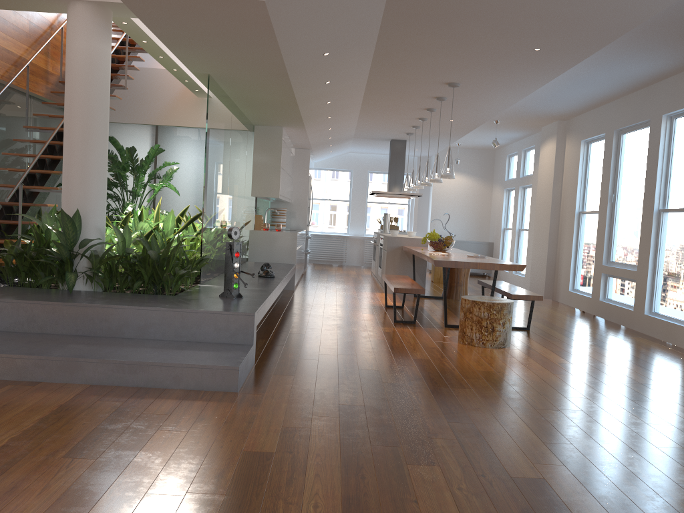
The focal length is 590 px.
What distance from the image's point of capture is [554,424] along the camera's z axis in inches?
126

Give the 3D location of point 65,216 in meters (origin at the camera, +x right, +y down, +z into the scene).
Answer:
(-2.05, -0.30, 4.40)

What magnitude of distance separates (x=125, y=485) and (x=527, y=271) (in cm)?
904

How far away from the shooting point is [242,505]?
2.12m

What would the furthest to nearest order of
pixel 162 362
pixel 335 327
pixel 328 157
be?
pixel 328 157 → pixel 335 327 → pixel 162 362

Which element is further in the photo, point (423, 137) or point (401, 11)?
point (423, 137)

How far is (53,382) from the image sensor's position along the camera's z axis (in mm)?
3435

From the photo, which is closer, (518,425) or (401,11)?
(518,425)

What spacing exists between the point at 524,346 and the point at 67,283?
12.5ft

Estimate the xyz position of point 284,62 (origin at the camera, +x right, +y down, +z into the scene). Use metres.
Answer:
(-0.46, -1.56, 4.75)

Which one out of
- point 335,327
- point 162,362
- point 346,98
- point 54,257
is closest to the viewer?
point 162,362

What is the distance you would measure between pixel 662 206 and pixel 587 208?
195 centimetres

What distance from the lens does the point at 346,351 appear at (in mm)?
4702

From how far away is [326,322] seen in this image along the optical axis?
591cm

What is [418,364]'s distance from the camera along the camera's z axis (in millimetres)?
4396

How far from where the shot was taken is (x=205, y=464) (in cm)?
244

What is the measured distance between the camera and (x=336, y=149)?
11800 millimetres

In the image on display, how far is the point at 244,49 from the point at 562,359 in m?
3.52

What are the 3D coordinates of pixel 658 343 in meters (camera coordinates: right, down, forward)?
(3.12, 0.86, 5.83)

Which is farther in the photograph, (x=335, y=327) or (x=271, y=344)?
(x=335, y=327)

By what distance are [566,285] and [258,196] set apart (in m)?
4.59

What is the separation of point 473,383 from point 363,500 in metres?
1.93

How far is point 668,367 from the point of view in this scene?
189 inches
